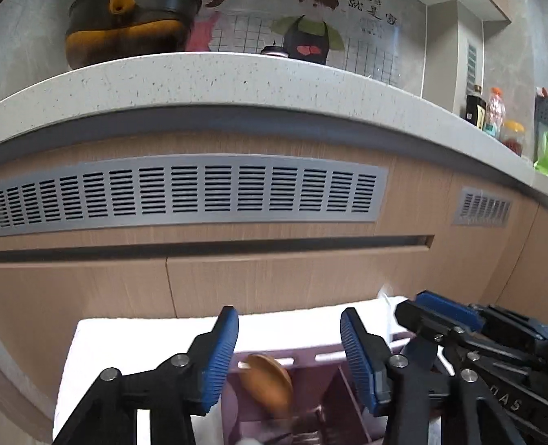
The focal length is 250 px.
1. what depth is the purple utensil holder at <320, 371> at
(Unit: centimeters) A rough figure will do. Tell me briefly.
About 17 cm from the camera.
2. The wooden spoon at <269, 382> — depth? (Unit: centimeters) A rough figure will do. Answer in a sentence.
The camera is 15 cm from the wooden spoon at <269, 382>.
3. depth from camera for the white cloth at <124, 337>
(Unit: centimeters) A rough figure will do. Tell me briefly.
Maybe 27 cm.
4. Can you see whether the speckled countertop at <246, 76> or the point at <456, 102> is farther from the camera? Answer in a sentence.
The point at <456, 102> is farther.
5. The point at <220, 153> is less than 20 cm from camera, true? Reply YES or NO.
NO
